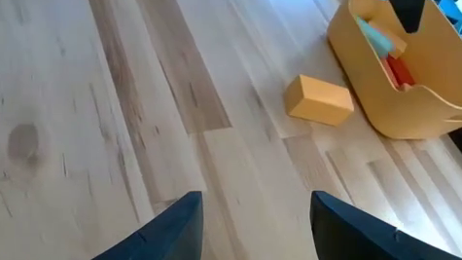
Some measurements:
The yellow bin at (426, 115) gets reached by a sideways scan starting at the image centre if the scan goes which way, left or right? right
Does a leftward nudge carry the yellow bin at (426, 115) toward the centre or away from the centre of the image? toward the centre
